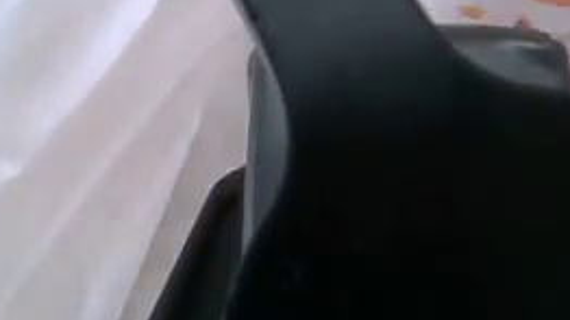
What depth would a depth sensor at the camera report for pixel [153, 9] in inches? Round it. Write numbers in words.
seven inches
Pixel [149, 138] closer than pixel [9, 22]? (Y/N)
N
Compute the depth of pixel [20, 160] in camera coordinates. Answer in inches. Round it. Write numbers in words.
seven inches
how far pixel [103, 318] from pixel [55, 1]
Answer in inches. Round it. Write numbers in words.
four inches
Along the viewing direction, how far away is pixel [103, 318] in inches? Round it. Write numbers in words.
eight inches
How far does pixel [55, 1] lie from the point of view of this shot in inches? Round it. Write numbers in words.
seven inches
